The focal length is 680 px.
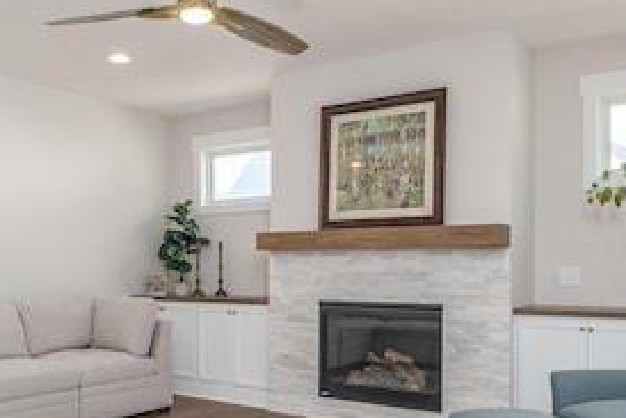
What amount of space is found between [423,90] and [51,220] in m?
3.19

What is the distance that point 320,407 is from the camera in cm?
517

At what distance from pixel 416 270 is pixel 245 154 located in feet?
7.90

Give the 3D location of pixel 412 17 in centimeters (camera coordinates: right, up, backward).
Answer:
(58, 117, -452)

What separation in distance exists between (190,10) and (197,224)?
3.86 meters

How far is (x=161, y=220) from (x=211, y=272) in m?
0.75

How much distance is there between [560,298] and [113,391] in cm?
326

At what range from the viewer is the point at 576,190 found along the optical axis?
16.7 feet

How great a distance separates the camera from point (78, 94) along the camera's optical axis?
5.99 meters

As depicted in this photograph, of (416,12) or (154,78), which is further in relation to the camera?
(154,78)

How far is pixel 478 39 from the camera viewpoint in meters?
4.90

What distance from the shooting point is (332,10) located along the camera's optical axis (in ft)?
14.2

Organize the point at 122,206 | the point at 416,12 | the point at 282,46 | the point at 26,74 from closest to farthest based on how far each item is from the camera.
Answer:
the point at 282,46
the point at 416,12
the point at 26,74
the point at 122,206

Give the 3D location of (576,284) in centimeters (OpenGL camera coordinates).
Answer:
(179, -54, -504)

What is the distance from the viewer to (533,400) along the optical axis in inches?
180

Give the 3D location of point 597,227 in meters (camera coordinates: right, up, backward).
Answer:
(1.90, -0.15, -5.02)

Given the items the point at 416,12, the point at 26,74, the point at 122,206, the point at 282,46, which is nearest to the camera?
the point at 282,46

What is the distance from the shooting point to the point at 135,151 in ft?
21.6

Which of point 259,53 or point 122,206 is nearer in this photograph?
point 259,53

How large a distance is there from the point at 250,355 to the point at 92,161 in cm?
228

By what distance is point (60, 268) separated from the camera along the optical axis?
18.7 ft

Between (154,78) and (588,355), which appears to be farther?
(154,78)

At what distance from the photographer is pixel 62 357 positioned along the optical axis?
4.78 meters
